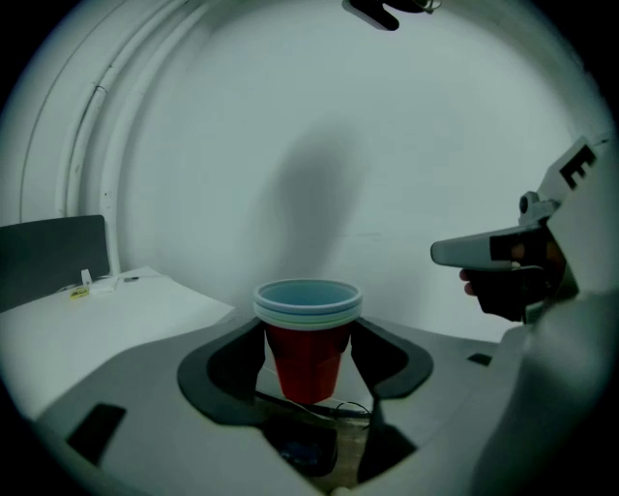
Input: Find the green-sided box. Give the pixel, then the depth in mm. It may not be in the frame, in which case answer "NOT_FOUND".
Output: NOT_FOUND
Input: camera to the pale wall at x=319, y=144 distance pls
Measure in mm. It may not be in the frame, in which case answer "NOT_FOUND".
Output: 355 mm
